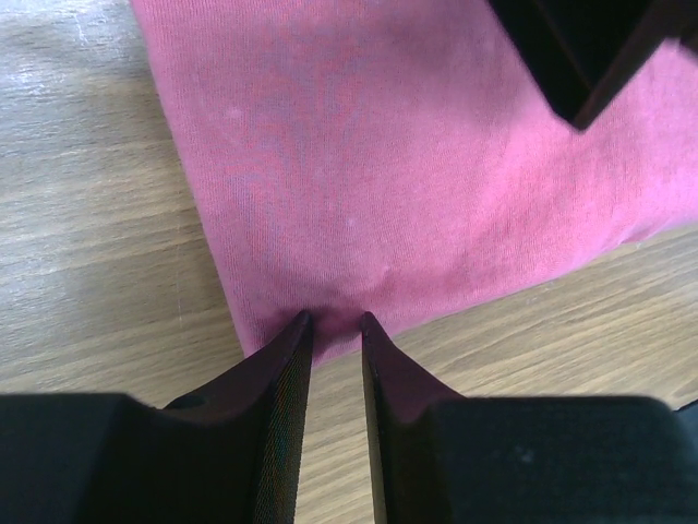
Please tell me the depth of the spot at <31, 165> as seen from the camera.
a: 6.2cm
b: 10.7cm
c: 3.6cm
b
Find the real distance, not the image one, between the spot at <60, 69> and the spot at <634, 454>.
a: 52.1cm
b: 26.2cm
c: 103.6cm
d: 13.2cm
d
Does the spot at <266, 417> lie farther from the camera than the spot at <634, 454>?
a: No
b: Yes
b
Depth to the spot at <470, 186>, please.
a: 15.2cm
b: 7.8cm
a
